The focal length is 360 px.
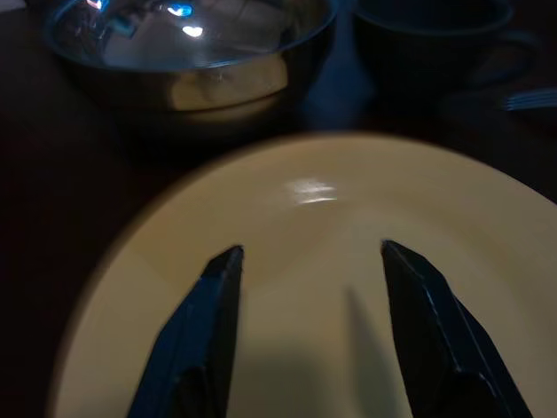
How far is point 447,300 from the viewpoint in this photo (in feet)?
0.253

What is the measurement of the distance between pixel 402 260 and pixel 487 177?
4.71 inches

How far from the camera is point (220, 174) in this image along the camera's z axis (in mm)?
186

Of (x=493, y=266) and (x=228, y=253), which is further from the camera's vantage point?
(x=493, y=266)

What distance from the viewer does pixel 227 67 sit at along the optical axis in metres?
0.173

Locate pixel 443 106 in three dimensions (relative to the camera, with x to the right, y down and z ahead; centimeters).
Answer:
(12.0, -7.4, 25.8)

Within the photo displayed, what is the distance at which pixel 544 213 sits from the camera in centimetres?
16.7

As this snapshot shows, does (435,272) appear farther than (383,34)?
No

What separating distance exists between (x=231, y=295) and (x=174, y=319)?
0.019 meters

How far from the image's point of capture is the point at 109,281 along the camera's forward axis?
144 mm

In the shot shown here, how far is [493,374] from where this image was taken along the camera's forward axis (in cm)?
6.3

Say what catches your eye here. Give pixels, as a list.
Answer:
- bowl (188,51)

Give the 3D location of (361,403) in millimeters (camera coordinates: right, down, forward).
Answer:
(28, 66, 121)

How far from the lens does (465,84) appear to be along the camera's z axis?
22.2 cm

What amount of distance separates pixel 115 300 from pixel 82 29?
184mm

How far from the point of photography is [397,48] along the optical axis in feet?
0.664

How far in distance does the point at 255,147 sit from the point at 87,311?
11.2cm

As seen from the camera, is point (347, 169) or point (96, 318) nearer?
point (96, 318)
